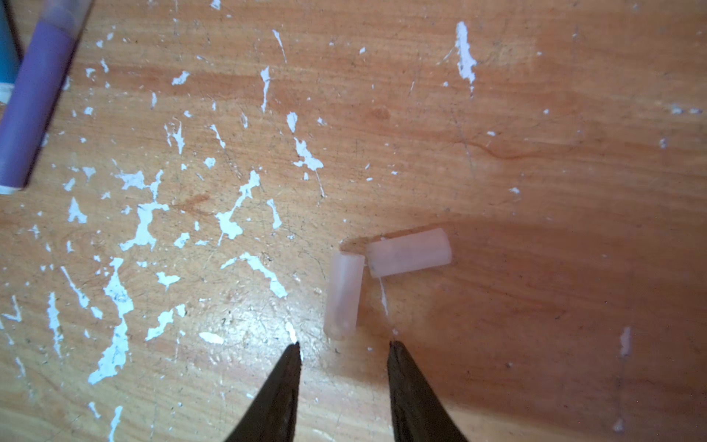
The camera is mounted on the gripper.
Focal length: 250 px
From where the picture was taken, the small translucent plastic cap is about 0.12 m away.
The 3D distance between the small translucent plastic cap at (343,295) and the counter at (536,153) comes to 0.11 m.
